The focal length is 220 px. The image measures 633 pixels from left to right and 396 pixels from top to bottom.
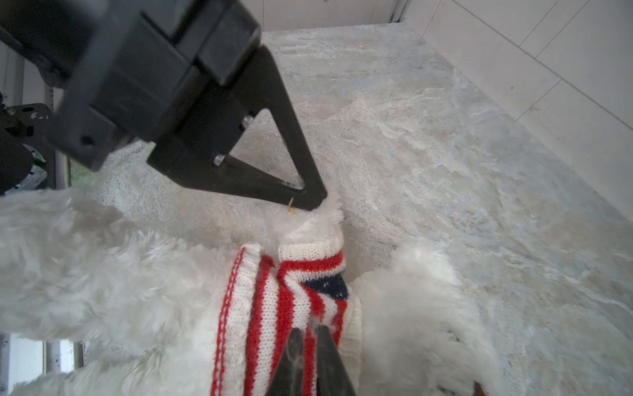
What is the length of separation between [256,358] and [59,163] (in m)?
0.30

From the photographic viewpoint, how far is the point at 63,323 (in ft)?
0.38

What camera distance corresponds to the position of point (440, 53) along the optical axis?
55.3 centimetres

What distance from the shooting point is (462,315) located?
0.14 m

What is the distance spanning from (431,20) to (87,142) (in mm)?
745

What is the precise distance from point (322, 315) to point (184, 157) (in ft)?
0.35

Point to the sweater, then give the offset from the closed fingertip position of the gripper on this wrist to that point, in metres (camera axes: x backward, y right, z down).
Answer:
(267,301), offset (-0.031, -0.020, -0.004)

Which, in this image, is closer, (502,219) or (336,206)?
(336,206)

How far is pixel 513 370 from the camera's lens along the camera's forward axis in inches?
8.71

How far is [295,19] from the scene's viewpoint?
0.52 m

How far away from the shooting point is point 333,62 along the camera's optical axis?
0.43 meters

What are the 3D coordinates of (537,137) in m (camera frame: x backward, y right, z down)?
(-0.446, 0.466, -0.142)

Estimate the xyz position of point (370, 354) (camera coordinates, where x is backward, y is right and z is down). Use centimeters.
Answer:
(-14.2, 4.2, 8.4)

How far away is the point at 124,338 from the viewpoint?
12.7 centimetres

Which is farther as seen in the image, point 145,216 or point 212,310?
point 145,216

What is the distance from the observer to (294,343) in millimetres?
82

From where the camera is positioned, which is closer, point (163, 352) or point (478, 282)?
point (163, 352)

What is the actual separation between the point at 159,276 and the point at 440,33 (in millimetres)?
732
